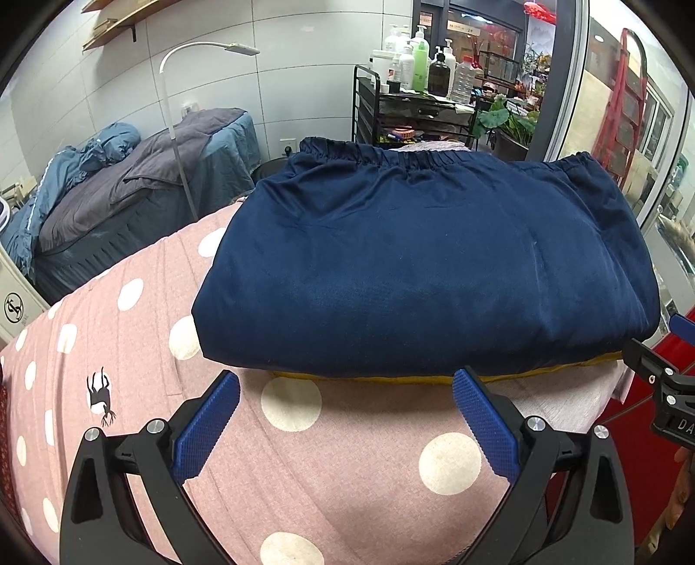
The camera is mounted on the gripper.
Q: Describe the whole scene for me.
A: A folded navy blue fabric item with a gathered edge lies on a pink cloth with pale polka dots, with two blue-padded gripper jaws in front of it. Behind it are a bed with blue and grey bedding, a slim lamp, and a black rack holding several bottles. Glass doors and a red ladder-like frame can be seen on the right.
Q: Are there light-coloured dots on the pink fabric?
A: Yes, there are.
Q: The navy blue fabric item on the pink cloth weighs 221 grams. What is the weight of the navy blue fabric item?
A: 221 grams
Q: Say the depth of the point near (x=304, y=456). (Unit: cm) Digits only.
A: 23.3
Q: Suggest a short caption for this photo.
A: Navy fabric on a pink polka-dot cloth
